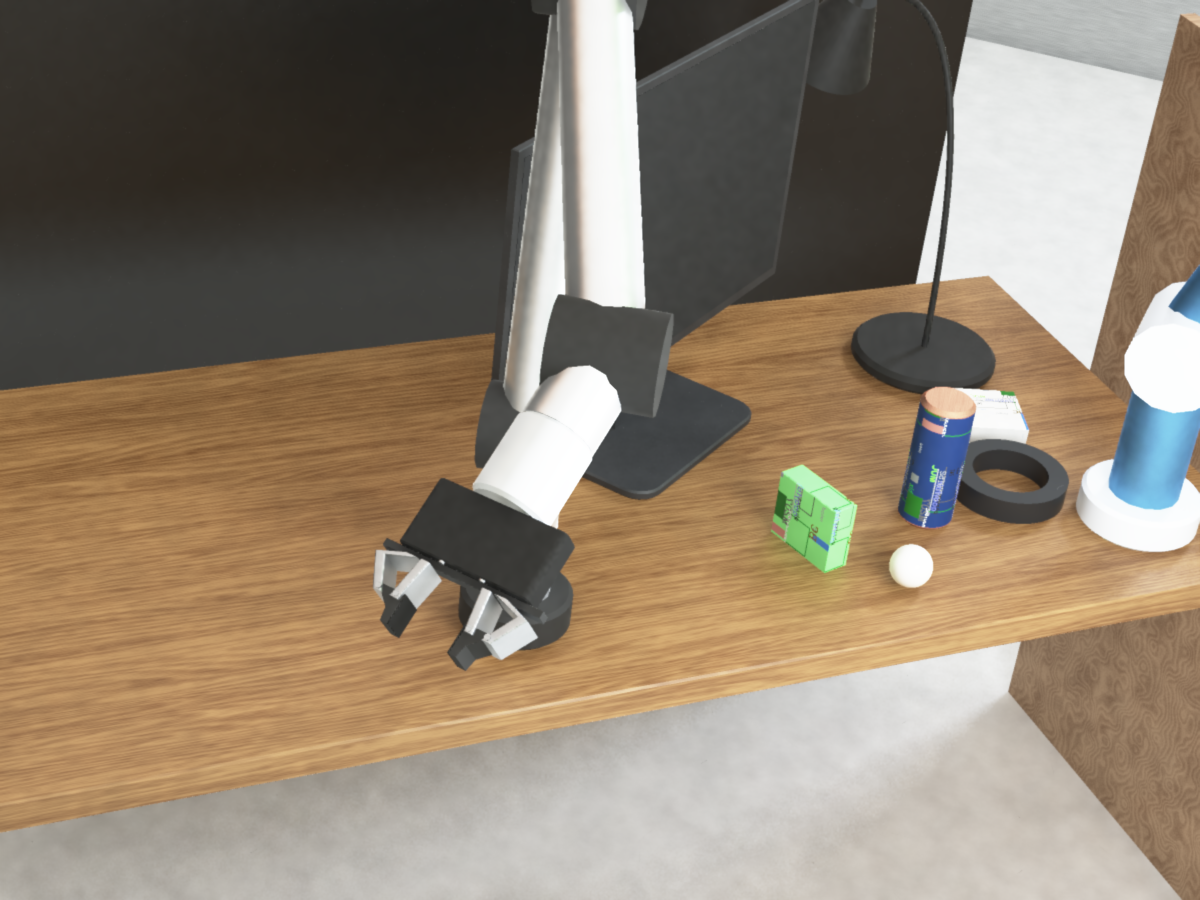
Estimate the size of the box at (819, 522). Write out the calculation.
Actual span ≈ 8.3 cm
Endpoints: (778, 492), (848, 544)
Span in pixels = √((848 − 778)² + (544 − 492)²) = 87 px
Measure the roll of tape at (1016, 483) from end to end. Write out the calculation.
Actual span ≈ 10.1 cm
Endpoints: (963, 471), (1065, 494)
Span in pixels = √((1065 − 963)² + (494 − 471)²) = 105 px
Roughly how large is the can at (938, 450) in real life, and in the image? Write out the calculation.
Actual span ≈ 14.1 cm
Endpoints: (922, 528), (951, 388)
Span in pixels = √((951 − 922)² + (528 − 388)²) = 143 px
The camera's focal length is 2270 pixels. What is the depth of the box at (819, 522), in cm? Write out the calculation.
Depth = focal length × actual span / span in pixels = 2270 × 8.3 / 87 = 216.6 cm
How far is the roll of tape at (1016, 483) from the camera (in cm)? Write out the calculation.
Depth = focal length × actual span / span in pixels = 2270 × 10.1 / 105 = 218.4 cm
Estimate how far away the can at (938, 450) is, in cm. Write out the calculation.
Depth = focal length × actual span / span in pixels = 2270 × 14.1 / 143 = 223.8 cm
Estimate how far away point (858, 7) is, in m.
2.350
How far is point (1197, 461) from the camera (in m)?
2.635
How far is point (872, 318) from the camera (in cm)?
249.2
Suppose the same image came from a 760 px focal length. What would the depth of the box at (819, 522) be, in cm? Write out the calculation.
Depth = focal length × actual span / span in pixels = 760 × 8.3 / 87 = 72.5 cm
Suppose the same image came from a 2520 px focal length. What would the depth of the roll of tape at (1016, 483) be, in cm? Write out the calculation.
Depth = focal length × actual span / span in pixels = 2520 × 10.1 / 105 = 242.4 cm
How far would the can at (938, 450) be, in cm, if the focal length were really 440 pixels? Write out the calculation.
Depth = focal length × actual span / span in pixels = 440 × 14.1 / 143 = 43.4 cm
